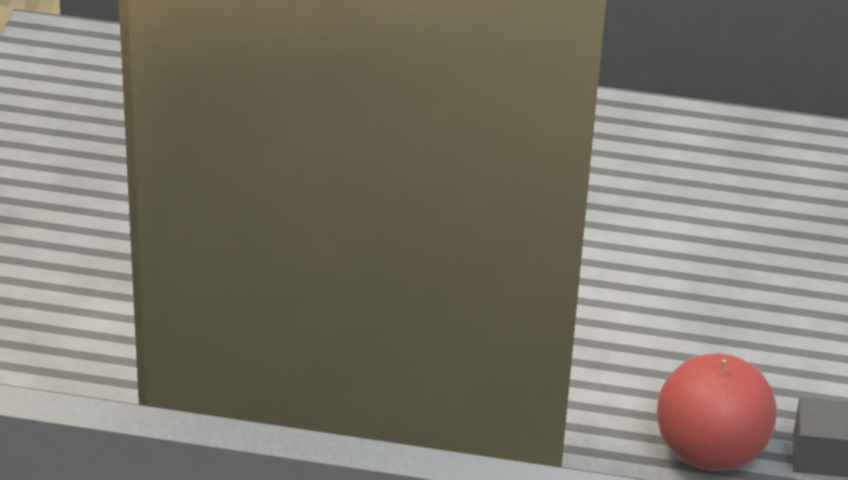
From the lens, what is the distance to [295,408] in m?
1.51

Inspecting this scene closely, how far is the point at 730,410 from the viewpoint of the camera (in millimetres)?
1800

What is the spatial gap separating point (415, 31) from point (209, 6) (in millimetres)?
106

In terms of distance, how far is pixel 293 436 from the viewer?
49.63 inches

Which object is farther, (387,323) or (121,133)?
(121,133)

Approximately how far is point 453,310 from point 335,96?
0.17 meters

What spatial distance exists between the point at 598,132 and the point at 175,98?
0.82 metres

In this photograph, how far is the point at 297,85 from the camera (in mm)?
1363

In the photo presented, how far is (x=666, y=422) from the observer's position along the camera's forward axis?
5.976 feet

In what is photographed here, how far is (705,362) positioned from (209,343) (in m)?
0.47

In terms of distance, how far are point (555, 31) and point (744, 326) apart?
25.66 inches

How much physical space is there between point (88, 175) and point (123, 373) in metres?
0.23

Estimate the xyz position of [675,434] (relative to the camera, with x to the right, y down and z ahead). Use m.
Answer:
(0.171, 0.132, 1.816)

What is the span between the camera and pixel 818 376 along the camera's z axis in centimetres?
192.7

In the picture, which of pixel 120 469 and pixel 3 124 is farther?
pixel 3 124

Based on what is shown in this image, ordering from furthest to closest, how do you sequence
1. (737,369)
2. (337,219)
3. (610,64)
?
(610,64)
(737,369)
(337,219)

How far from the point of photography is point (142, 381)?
4.885 feet

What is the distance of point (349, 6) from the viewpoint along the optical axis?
1.33 meters

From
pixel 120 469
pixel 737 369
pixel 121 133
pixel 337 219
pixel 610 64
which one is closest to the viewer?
pixel 120 469

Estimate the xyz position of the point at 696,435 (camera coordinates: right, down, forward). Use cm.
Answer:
(18.4, 13.2, 180.6)

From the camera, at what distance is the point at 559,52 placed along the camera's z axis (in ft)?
4.49

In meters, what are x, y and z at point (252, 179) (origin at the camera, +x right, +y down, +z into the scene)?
(-0.090, -0.032, 1.400)
